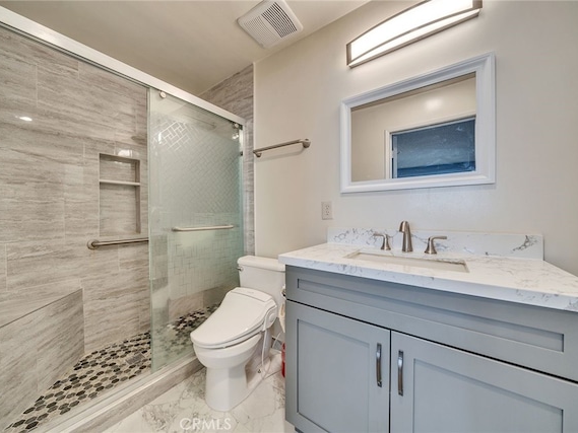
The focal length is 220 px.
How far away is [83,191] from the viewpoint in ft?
5.19

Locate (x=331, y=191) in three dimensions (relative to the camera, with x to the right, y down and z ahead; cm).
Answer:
(27, -16, 145)

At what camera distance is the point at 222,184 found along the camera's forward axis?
1.79 metres

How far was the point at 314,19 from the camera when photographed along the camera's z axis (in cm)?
143

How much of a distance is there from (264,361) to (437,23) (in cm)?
219

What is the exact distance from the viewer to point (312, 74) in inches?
60.2

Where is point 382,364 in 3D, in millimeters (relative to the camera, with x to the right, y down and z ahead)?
(318, 511, 788)

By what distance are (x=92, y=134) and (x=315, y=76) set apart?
1.68 meters

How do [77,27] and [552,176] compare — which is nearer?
[552,176]

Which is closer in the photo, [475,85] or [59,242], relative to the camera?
[475,85]

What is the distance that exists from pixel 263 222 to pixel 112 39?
1678 mm

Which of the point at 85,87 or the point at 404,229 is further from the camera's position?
the point at 85,87

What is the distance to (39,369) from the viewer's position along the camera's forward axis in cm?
122

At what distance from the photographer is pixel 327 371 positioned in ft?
2.97

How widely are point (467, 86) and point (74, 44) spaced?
6.19ft

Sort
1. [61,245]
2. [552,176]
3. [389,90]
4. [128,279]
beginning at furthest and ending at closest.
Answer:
[128,279] → [61,245] → [389,90] → [552,176]

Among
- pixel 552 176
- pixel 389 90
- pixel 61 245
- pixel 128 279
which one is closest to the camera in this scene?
pixel 552 176

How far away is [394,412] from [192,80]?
8.54ft

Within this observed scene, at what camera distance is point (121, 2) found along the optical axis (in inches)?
49.6

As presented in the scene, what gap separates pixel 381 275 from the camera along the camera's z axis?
0.76m

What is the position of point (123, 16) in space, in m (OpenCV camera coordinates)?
(-1.04, -1.24, 1.36)

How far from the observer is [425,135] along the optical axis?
117 cm

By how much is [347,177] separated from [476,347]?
960 millimetres
